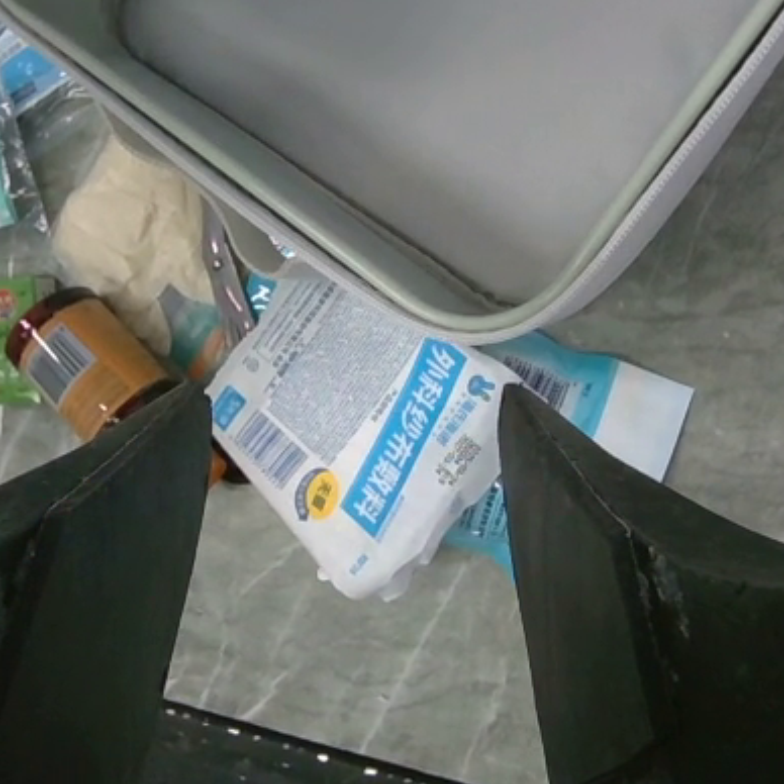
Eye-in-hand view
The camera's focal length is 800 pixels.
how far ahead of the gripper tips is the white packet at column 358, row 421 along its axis Depth-wise, along the approach, the white packet at column 358, row 421 lies in front of the fingers by 7.0 cm.
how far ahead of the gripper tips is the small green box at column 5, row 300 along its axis Depth-wise, along the approach, the small green box at column 5, row 300 lies in front of the fingers by 14.6 cm.
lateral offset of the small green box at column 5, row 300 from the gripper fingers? In the left-right direction, the small green box at column 5, row 300 is displaced from the claw by 16.6 cm left.
